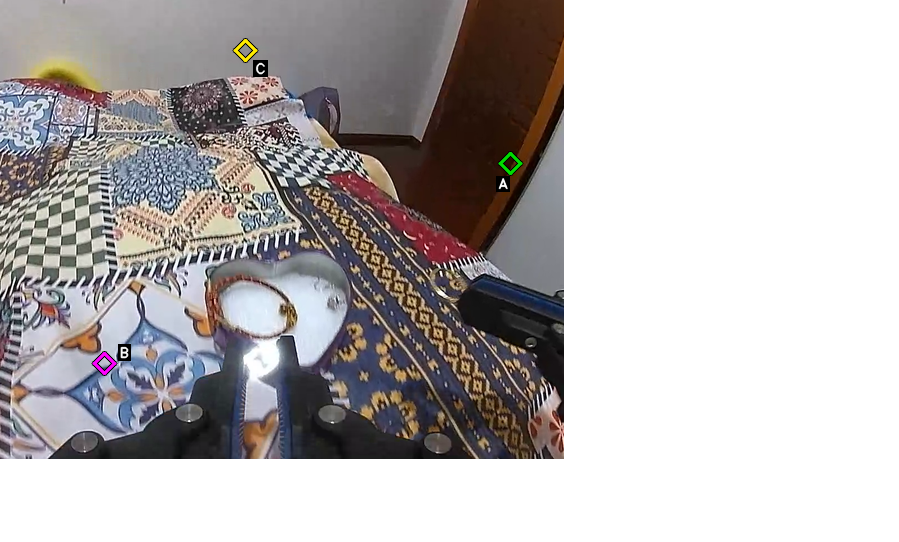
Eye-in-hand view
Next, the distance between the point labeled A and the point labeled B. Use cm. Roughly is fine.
194 centimetres
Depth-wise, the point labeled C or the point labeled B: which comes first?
The point labeled B
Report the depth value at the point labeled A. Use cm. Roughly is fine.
151 centimetres
